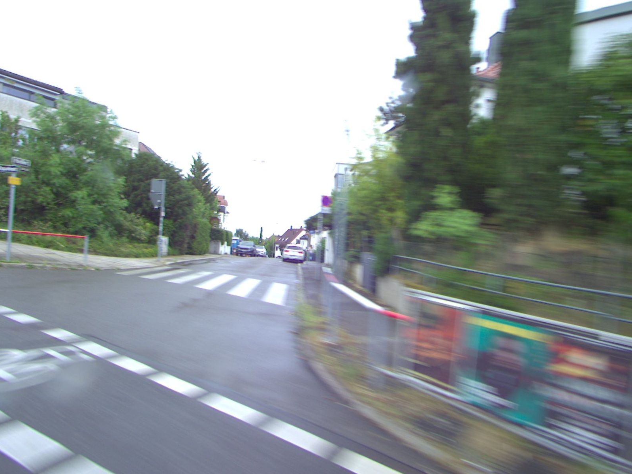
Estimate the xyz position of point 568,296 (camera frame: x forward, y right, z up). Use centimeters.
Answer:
(496, 311, -72)

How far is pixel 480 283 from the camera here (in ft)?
19.0

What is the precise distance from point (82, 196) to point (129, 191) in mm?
7018

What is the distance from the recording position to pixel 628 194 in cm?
514

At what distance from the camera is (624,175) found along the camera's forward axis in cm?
581

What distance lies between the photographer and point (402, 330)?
6.74 metres

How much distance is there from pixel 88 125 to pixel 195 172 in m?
28.5

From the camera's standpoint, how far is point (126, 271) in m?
13.3

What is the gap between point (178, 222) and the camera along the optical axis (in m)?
23.9

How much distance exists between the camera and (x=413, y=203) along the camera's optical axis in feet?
25.6

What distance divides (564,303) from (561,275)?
1.13ft

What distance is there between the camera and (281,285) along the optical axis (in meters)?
13.5

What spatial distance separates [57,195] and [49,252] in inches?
164

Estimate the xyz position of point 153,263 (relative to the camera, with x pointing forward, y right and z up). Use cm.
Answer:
(1710, -728, -115)

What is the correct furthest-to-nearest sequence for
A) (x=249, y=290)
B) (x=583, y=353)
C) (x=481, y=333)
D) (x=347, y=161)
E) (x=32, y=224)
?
(x=32, y=224), (x=249, y=290), (x=347, y=161), (x=481, y=333), (x=583, y=353)

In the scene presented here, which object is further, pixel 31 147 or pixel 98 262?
pixel 31 147

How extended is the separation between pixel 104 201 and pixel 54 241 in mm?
3251

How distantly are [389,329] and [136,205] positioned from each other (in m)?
21.1

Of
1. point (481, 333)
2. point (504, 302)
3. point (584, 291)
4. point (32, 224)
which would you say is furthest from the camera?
point (32, 224)

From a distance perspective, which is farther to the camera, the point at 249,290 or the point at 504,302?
the point at 249,290

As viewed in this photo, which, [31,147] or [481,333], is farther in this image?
[31,147]

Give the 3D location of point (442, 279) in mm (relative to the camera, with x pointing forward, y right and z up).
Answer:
(6173, 1971, -643)

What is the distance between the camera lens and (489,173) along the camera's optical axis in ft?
27.1
